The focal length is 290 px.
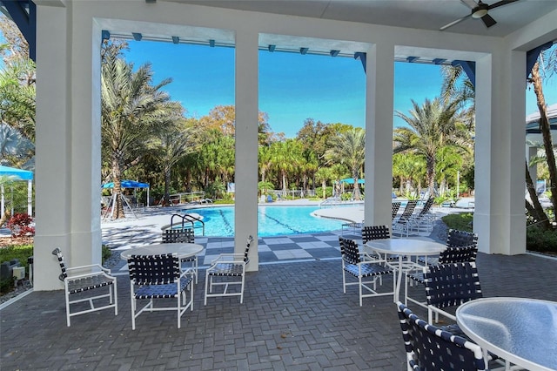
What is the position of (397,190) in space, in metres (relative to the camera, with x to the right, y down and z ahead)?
(12.90, 0.52, 31.70)

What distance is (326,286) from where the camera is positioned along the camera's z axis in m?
4.52

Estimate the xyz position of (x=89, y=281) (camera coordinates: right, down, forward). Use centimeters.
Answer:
(-238, 121, 367)

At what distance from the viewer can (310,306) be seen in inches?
149

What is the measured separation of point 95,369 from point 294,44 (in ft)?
19.7

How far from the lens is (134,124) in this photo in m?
13.7

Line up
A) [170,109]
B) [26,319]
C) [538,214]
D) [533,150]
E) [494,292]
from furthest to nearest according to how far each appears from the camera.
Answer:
1. [170,109]
2. [533,150]
3. [538,214]
4. [494,292]
5. [26,319]

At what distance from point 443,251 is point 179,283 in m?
3.16

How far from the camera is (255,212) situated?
212 inches

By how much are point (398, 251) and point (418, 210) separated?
12.3 metres

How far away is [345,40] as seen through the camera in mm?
5770

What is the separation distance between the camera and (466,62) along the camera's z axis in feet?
22.7

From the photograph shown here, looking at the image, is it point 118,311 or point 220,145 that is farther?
point 220,145

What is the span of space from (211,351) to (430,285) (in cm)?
204

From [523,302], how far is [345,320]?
176 cm

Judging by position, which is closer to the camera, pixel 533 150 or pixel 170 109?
pixel 533 150

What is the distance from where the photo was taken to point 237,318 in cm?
346

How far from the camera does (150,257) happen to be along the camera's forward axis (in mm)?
3092

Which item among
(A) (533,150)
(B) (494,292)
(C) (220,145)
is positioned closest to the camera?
(B) (494,292)

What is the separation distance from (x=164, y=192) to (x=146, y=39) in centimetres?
1620

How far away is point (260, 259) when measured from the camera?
6266 millimetres

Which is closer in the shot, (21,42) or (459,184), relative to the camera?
(21,42)

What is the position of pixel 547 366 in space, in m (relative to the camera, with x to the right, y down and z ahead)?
(1.25, 0.84, 1.36)
